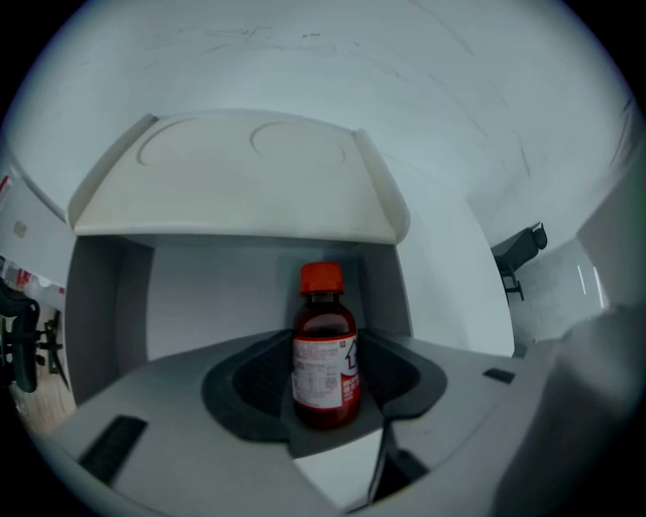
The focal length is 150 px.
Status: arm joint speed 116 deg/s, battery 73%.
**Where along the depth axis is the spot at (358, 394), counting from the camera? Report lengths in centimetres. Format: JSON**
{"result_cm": 8.0}

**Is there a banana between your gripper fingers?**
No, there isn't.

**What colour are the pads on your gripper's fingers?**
The finger pads are black.

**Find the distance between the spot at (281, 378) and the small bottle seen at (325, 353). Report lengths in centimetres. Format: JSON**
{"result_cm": 3.0}

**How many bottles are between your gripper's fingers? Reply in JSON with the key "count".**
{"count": 1}

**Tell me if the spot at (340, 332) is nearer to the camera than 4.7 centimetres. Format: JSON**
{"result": false}

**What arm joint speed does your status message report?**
116 deg/s

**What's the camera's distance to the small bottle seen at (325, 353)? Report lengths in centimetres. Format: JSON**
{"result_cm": 7.7}

